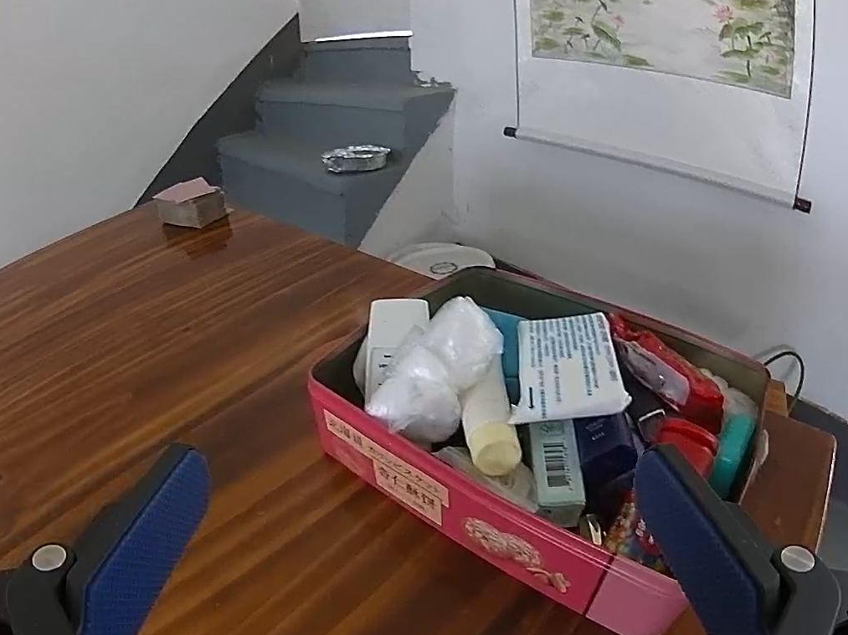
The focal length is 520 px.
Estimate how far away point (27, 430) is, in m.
0.33
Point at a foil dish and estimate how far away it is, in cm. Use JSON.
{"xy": [357, 157], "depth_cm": 139.3}
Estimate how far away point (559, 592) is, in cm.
21.3
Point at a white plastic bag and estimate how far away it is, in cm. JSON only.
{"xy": [440, 366], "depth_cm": 26.3}
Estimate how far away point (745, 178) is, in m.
0.93
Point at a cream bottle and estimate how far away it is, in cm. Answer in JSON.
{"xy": [490, 424], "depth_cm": 23.8}
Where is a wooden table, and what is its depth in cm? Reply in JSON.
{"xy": [92, 376], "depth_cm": 39.5}
